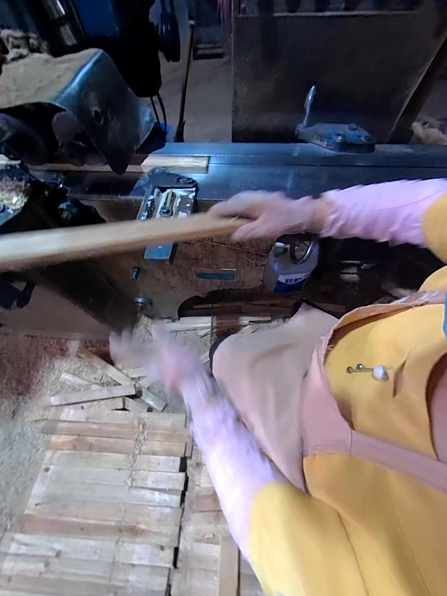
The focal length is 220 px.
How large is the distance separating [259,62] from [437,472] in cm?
80.4

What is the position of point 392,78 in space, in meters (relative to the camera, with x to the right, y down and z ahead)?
(0.407, -0.528, 0.535)

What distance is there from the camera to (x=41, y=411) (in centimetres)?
105.9

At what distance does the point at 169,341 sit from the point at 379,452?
109.3 centimetres

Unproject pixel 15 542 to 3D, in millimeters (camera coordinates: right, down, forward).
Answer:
(-600, 708, 642)

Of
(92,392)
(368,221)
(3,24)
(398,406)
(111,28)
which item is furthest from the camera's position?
(92,392)

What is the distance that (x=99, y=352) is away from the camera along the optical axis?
1.18 metres

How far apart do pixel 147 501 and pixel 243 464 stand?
588mm

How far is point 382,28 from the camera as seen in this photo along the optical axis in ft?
1.51

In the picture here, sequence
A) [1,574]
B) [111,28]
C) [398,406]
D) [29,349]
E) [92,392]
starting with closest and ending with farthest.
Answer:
[398,406], [111,28], [1,574], [92,392], [29,349]

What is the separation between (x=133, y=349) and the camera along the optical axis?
1158 mm

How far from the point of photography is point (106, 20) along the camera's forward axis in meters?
0.51

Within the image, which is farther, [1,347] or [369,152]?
[1,347]

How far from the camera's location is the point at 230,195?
53.9cm

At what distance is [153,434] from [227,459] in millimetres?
555

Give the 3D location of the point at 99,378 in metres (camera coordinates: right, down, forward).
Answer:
(-0.602, 0.391, 1.077)

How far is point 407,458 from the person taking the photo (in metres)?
0.16

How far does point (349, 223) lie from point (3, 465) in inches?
62.68

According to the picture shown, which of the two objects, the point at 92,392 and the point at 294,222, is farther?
the point at 92,392

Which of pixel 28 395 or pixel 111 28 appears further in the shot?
pixel 28 395

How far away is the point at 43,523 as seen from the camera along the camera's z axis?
65.8cm

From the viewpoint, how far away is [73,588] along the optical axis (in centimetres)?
59.8

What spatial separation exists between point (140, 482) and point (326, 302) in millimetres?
1142
